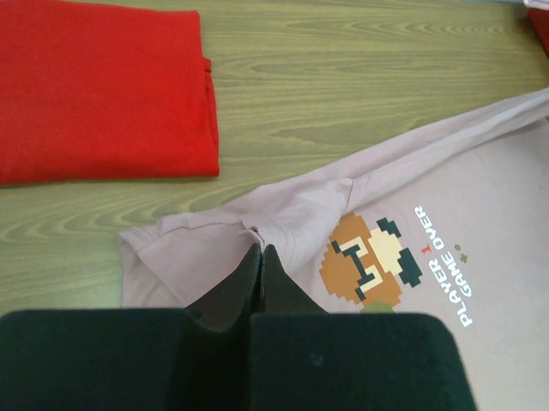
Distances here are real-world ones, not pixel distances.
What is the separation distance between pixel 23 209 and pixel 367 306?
1.130 feet

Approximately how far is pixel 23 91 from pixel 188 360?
1.244 ft

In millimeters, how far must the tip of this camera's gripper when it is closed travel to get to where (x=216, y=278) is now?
165

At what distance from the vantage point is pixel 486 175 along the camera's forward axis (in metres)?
0.443

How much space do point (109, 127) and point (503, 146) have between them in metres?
0.500

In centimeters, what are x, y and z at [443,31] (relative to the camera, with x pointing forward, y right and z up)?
(52.1, 26.2, 28.0)

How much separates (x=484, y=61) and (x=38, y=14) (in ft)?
1.970

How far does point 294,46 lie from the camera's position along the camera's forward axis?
17.27 inches

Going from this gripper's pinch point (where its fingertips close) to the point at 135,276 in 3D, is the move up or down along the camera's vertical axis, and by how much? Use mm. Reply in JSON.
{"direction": "down", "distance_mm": 43}

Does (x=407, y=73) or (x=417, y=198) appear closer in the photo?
(x=417, y=198)

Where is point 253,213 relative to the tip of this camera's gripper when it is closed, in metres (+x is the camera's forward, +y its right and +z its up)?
(0.182, -0.017, 0.015)

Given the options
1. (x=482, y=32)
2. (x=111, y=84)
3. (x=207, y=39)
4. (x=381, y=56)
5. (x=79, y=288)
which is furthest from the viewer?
(x=482, y=32)

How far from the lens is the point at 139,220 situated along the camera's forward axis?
1.064 feet

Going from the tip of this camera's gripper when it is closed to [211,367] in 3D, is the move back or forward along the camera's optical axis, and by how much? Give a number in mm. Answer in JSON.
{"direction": "back", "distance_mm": 98}

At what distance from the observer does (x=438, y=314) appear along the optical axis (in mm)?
366

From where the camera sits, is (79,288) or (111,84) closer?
(79,288)

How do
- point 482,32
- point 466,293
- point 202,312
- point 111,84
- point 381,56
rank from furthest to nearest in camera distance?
1. point 482,32
2. point 381,56
3. point 466,293
4. point 111,84
5. point 202,312

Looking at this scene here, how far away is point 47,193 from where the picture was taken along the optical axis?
0.312 m

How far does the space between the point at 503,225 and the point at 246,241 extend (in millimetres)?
338

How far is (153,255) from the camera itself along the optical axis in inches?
11.75

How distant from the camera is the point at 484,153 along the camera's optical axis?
454 mm

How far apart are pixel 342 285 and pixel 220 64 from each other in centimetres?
29.3

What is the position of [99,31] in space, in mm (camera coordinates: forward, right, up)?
(354, -190, 191)

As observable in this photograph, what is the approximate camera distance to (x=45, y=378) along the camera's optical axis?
0.030 metres

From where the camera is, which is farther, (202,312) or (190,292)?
(190,292)

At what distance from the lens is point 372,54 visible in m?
0.468

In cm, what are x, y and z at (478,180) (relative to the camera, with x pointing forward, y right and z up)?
(43.7, 26.4, 3.9)
